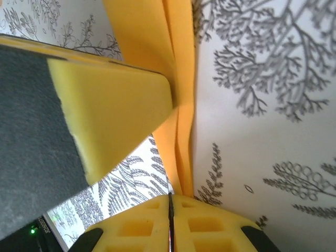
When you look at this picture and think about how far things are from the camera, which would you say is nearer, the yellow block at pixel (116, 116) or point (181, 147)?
yellow block at pixel (116, 116)
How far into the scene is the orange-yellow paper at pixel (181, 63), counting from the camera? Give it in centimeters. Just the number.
7.2
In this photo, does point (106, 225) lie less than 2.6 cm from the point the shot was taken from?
no
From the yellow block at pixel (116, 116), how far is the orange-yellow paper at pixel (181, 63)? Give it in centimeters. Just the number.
3.1
